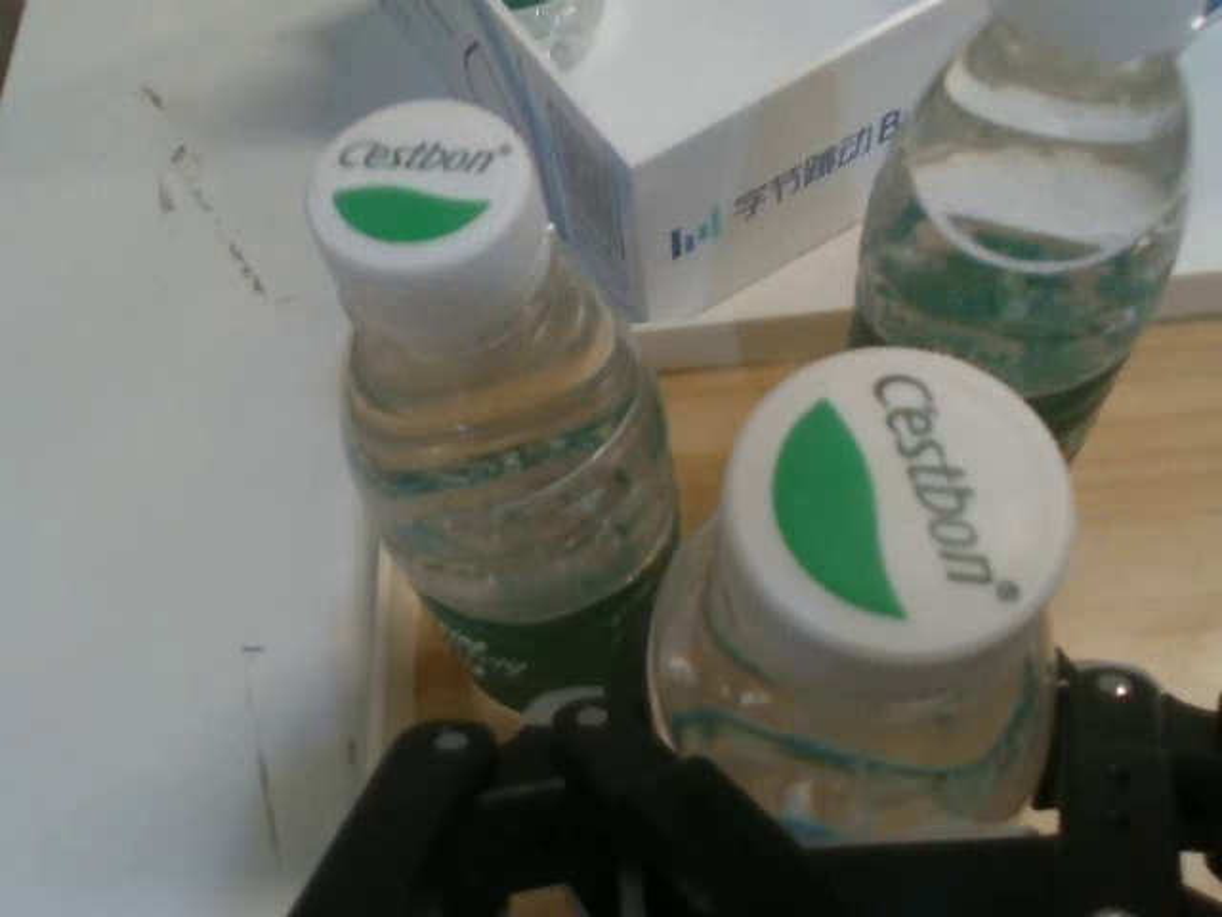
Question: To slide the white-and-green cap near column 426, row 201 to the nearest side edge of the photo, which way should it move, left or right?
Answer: left

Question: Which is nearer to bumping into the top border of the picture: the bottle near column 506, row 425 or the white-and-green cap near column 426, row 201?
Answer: the white-and-green cap

